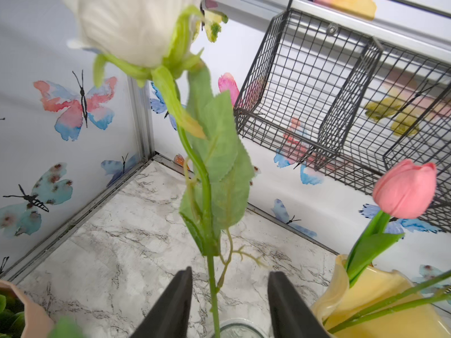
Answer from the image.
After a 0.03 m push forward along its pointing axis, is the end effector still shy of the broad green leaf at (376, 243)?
Yes
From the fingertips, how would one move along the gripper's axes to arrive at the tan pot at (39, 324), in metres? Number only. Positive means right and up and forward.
(-0.222, -0.161, 0.060)
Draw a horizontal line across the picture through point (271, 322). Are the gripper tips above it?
Yes
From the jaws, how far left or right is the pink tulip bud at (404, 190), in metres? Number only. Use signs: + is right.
0.128
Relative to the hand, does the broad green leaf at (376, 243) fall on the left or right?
right
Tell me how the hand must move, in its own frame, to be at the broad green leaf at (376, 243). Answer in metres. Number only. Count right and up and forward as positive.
(0.134, -0.044, 0.065)
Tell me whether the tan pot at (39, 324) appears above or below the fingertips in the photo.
Below
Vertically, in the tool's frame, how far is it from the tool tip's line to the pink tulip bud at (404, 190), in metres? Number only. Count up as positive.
0.014
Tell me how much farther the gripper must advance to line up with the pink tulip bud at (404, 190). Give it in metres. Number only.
0.056
